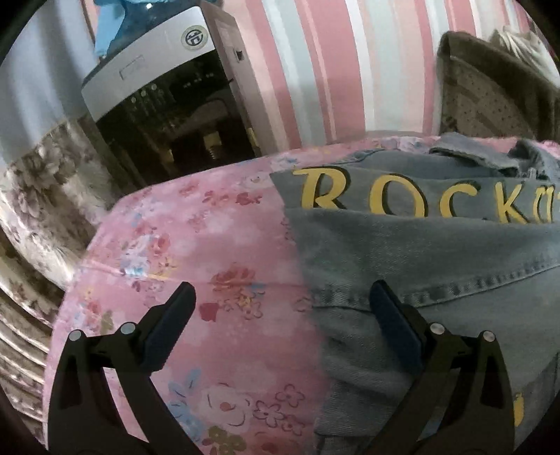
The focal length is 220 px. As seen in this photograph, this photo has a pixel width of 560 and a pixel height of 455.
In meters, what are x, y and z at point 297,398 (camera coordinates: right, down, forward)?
(0.010, 0.098, 0.092)

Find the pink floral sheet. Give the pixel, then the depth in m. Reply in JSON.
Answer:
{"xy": [196, 245], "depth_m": 0.197}

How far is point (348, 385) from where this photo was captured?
3.48 inches

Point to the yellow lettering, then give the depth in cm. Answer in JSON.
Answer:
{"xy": [418, 201], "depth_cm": 12.8}

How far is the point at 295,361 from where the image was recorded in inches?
4.29

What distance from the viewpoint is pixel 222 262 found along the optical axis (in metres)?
0.175

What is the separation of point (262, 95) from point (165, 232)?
59.4 cm

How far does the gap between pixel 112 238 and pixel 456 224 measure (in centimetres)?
39.1

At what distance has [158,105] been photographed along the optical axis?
1.123 feet

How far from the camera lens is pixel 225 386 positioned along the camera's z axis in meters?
0.104

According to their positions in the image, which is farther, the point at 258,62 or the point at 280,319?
the point at 258,62

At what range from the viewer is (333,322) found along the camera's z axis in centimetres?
10.3

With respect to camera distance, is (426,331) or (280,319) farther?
(280,319)

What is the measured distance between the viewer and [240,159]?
1.576 feet

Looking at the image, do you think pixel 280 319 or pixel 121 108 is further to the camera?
pixel 121 108

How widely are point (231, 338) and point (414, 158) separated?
0.197 meters

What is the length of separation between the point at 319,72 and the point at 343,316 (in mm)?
697

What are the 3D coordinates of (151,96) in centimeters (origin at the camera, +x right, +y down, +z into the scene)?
(-26.0, -25.8, 32.3)

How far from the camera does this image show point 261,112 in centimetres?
58.4

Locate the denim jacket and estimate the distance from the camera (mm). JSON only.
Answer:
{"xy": [402, 252], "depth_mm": 106}
